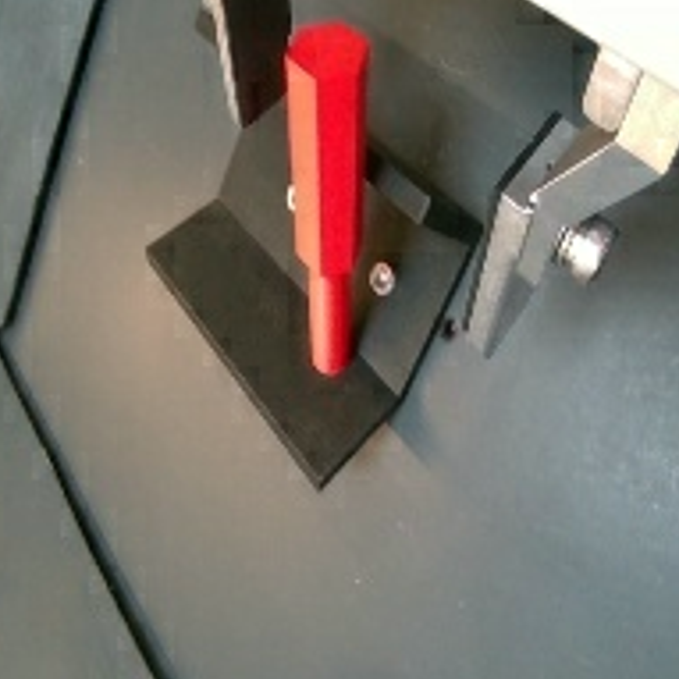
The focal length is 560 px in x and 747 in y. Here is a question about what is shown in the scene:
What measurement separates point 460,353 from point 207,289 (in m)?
0.107

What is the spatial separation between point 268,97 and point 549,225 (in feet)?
0.316

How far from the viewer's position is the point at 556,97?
0.186 metres

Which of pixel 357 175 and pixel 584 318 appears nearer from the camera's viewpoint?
pixel 357 175

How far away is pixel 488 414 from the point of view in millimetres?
199

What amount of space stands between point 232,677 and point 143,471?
95 mm

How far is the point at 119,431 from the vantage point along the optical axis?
319 mm

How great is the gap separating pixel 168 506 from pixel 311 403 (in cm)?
12.5

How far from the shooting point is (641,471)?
0.173m

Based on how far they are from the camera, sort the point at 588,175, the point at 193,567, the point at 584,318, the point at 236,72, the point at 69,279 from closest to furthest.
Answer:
the point at 588,175
the point at 236,72
the point at 584,318
the point at 193,567
the point at 69,279

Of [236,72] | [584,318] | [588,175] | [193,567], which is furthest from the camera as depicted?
[193,567]

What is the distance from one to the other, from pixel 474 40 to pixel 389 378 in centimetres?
10.0

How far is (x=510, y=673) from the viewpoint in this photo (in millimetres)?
195

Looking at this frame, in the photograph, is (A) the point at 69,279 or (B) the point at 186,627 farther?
(A) the point at 69,279

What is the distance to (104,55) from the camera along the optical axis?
331 millimetres

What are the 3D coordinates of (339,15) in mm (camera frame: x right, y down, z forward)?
(0, -105, 236)

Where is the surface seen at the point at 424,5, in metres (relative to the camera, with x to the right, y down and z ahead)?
(0.034, -0.099, 0.213)

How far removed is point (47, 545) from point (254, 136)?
0.220 meters

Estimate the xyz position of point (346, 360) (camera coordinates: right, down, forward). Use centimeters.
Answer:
(0.3, 0.6, 21.5)

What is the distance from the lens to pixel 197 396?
11.14 inches

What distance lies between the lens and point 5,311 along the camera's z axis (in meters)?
0.380

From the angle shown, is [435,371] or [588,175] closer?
[588,175]

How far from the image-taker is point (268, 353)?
220mm
